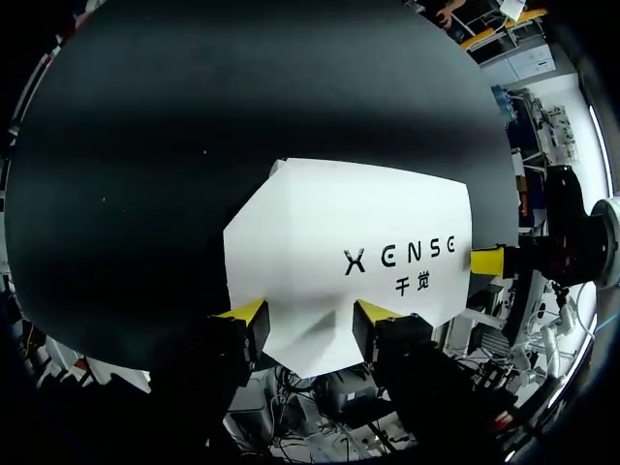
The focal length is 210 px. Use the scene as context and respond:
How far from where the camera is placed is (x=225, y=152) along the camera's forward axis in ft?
0.45

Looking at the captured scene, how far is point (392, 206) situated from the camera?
0.14m

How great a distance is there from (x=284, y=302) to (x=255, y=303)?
0.02m

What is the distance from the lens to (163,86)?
112 millimetres

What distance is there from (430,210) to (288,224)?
120 millimetres

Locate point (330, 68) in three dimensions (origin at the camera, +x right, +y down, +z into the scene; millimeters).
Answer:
(20, -164, 163)

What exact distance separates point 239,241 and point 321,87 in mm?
156

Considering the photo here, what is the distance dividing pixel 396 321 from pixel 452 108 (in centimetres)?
34.6

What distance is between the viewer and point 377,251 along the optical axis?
0.13 metres

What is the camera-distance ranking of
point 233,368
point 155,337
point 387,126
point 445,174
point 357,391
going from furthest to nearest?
point 357,391
point 445,174
point 387,126
point 155,337
point 233,368

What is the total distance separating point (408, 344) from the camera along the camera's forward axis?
0.07m

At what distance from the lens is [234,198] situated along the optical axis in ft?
0.46

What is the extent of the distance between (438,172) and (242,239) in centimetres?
23.0

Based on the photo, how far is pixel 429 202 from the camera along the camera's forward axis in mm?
151

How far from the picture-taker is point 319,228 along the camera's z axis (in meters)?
0.12

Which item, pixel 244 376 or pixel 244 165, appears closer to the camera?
pixel 244 376

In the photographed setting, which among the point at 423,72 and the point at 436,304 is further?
the point at 423,72

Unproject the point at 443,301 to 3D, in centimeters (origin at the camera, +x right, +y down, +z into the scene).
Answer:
(12.8, 7.2, 15.9)

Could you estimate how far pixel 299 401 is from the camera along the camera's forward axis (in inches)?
29.75

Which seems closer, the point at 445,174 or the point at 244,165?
the point at 244,165

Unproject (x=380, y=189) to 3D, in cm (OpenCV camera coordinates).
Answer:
(4.7, -2.6, 13.3)

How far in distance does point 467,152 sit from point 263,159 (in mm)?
311

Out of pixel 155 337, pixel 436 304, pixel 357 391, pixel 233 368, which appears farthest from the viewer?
pixel 357 391
